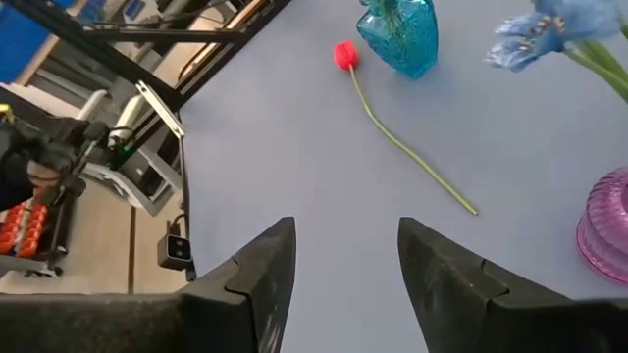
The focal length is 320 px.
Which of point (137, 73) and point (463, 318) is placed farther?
point (137, 73)

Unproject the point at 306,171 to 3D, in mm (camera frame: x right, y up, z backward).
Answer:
(-18, 9, -451)

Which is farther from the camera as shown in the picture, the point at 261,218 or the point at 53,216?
the point at 53,216

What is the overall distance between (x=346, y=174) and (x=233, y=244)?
20.7 centimetres

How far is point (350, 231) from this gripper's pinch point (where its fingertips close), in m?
0.265

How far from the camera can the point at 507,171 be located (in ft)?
0.978

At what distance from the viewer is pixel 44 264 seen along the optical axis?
2845mm

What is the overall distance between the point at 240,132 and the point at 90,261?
8.943 ft

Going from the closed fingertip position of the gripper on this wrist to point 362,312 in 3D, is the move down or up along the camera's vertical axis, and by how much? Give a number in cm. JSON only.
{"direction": "down", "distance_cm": 11.9}

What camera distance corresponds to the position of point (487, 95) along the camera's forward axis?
0.342 m

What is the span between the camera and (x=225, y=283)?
0.061 meters

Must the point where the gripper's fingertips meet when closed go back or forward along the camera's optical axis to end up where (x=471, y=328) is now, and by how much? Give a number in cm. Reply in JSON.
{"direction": "back", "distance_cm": 4.6}

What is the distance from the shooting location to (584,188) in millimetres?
259

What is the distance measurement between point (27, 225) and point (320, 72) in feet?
12.240

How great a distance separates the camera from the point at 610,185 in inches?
7.31

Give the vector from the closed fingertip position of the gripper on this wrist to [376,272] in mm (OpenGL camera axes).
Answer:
(49, -81, -223)

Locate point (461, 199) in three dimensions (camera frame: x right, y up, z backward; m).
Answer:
(0.140, -0.022, -0.311)

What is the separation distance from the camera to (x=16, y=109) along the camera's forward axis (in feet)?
2.273

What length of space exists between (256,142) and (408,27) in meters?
0.308

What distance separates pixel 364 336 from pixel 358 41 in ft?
1.385

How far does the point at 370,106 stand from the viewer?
17.04 inches

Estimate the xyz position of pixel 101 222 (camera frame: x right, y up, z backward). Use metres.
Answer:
(-1.914, -0.390, -2.750)

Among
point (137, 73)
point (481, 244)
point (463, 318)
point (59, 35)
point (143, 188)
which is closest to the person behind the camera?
point (463, 318)

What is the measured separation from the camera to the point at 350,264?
353 millimetres

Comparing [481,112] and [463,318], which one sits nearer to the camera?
[463,318]

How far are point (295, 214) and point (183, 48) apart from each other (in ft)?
2.049

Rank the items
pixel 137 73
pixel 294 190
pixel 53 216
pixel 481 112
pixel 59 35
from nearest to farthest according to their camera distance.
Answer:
pixel 481 112 < pixel 294 190 < pixel 59 35 < pixel 137 73 < pixel 53 216
